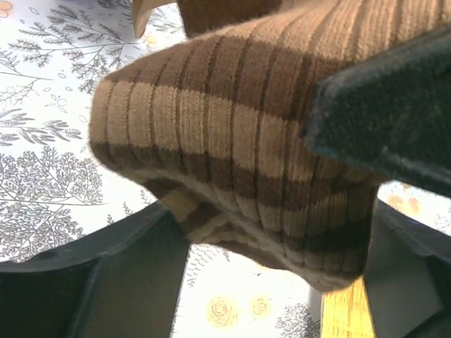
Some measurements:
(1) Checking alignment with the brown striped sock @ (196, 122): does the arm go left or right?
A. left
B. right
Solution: A
